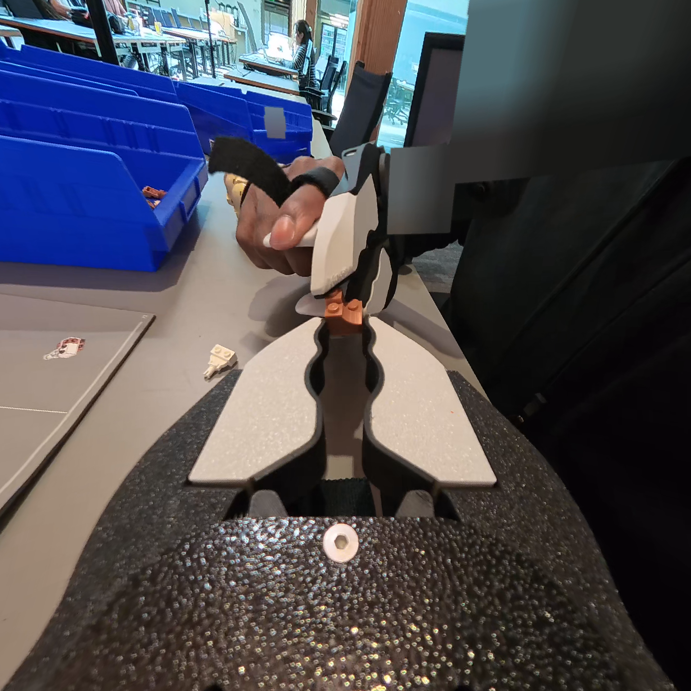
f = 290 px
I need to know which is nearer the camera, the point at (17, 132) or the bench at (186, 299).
The bench at (186, 299) is the nearer one.

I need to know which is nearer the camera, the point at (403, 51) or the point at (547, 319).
The point at (547, 319) is the nearer one.

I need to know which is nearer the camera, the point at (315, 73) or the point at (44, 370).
The point at (44, 370) is the nearer one.

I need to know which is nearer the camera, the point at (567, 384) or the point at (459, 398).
The point at (459, 398) is the nearer one.

